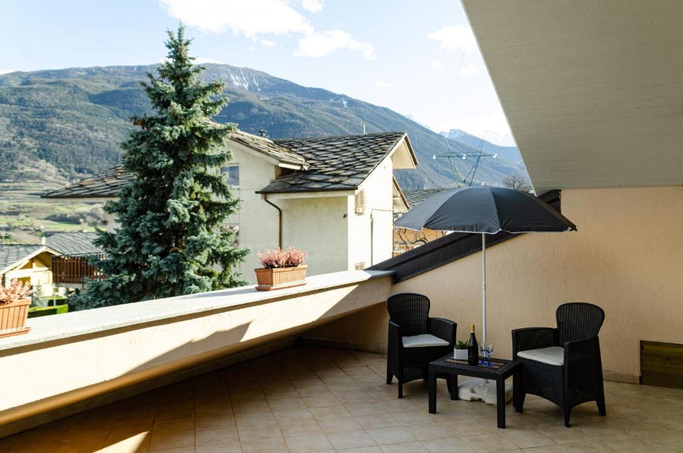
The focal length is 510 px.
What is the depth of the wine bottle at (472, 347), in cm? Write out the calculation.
Edge pixels: (473, 324), (473, 365)
Actual size ≈ 38.5 cm
Apparent size = 365 − 324 = 41 px
Depth = focal length × actual size ÷ apparent size = 510 × 38.5 ÷ 41 = 478.9 cm
